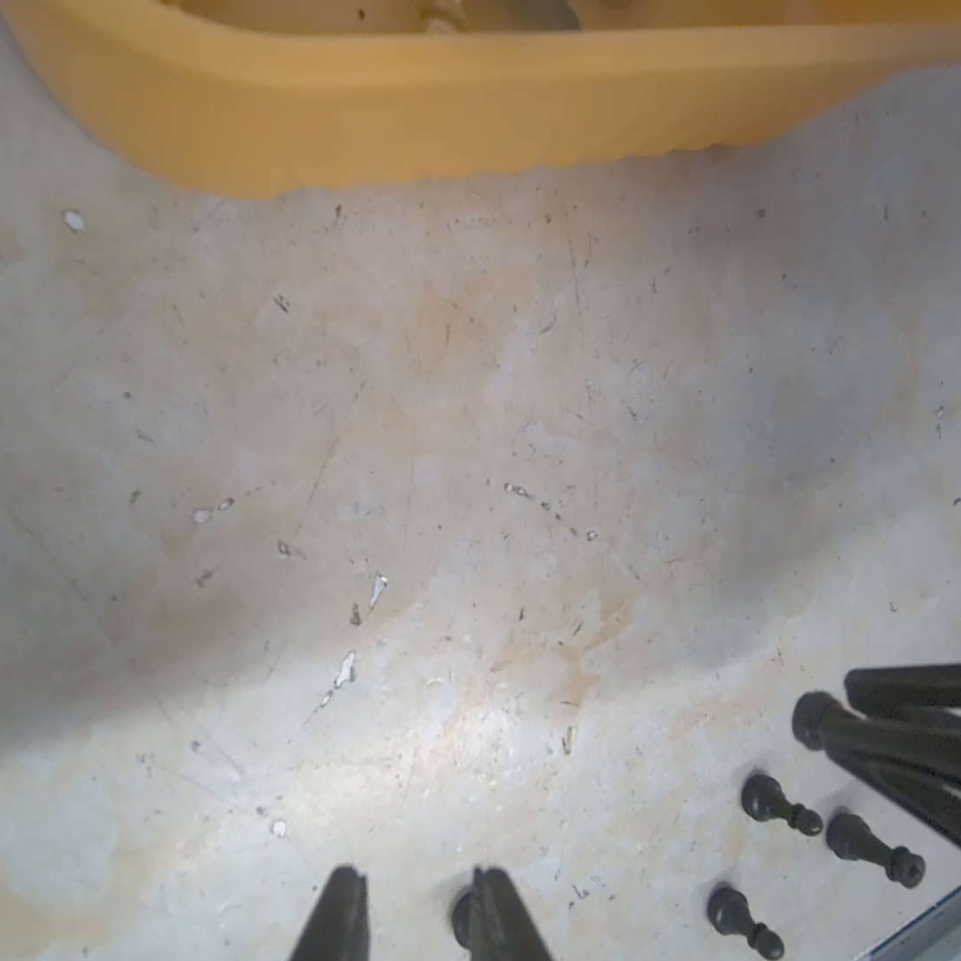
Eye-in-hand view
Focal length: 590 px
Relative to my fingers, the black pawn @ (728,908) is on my right.
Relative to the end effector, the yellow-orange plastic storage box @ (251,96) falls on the left.
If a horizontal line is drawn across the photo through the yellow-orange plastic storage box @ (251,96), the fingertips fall below it.
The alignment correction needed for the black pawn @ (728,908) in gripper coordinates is 11.8 centimetres to the right and 11.4 centimetres down.
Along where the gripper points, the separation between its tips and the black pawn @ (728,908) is 7.0 centimetres.
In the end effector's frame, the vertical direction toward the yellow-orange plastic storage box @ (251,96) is up.
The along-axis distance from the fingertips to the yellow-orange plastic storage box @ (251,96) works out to 3.5 centimetres.
